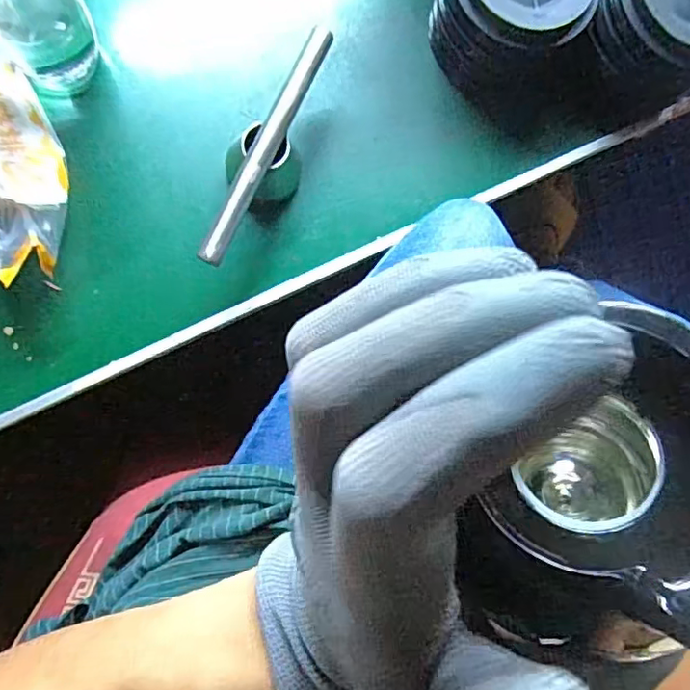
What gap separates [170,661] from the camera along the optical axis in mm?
219

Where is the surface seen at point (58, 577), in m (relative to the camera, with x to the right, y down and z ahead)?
(-0.266, 0.216, 0.538)

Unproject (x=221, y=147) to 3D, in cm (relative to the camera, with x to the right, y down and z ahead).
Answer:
(-10.7, -17.0, 50.0)

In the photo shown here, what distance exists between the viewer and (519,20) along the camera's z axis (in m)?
0.447

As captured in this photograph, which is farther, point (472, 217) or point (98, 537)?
point (98, 537)

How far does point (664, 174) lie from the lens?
943 millimetres

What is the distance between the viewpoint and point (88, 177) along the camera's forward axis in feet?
1.591

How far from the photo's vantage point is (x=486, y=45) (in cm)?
48.3

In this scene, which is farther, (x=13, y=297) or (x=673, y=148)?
(x=673, y=148)

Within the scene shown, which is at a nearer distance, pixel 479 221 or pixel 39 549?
pixel 479 221

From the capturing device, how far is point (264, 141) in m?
0.441

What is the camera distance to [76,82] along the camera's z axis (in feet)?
1.572

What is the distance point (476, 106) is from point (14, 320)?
431 millimetres

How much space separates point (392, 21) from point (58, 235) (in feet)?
1.136

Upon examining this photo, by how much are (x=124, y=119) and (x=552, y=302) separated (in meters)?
0.483

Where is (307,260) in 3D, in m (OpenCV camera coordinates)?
(-0.033, -0.075, 0.514)

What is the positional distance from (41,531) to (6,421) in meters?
0.131

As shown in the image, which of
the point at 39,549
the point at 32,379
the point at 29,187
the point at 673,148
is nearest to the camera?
the point at 29,187

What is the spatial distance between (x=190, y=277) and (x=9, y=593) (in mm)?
321

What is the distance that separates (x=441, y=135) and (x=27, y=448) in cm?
46.6

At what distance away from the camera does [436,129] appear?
525 mm

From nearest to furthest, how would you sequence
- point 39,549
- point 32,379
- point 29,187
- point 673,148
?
point 29,187 < point 32,379 < point 39,549 < point 673,148

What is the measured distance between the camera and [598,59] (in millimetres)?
492
